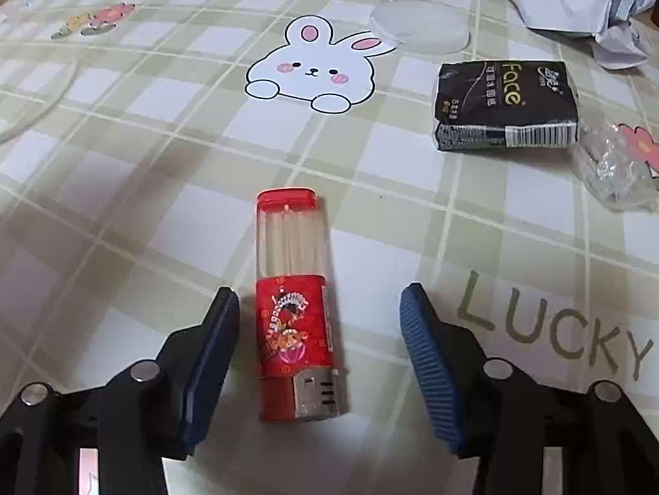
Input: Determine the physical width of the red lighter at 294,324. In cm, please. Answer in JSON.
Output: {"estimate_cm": 2.2}
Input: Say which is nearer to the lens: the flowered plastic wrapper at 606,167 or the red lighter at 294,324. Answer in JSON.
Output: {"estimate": "red lighter"}
